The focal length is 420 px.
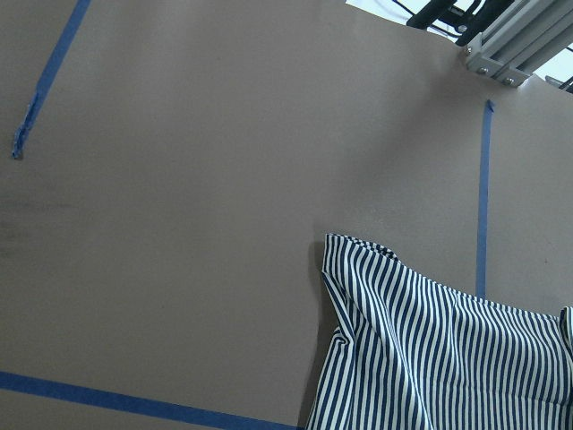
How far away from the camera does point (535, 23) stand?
38.1 centimetres

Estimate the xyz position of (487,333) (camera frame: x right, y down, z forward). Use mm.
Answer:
(173, 100, 358)

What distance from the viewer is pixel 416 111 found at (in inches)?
16.35

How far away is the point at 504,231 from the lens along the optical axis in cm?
40.1

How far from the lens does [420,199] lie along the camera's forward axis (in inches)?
15.23

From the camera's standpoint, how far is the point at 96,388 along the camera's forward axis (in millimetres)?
276

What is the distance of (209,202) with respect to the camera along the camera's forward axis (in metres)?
0.33

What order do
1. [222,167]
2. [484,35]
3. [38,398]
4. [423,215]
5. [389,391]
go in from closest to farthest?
[38,398] → [389,391] → [222,167] → [423,215] → [484,35]

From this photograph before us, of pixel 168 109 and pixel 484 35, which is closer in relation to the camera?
pixel 168 109

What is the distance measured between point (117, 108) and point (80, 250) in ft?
0.39

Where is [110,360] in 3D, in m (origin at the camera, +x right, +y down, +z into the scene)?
(-0.120, 0.097, 0.283)

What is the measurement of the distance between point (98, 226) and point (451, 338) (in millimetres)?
296

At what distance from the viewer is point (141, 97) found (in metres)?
0.34

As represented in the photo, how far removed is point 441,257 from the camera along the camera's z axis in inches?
14.80

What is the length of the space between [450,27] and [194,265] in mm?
479

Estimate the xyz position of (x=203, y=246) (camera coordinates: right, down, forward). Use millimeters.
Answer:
(-64, 23, 322)

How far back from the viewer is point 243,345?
0.31m

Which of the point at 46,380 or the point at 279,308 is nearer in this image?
the point at 46,380

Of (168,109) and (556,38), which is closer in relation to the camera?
(168,109)

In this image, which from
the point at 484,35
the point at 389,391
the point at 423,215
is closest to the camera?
the point at 389,391

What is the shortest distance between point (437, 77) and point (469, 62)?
0.04 meters

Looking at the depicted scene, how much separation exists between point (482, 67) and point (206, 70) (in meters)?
0.29

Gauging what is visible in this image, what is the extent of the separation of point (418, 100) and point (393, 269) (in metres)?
0.18
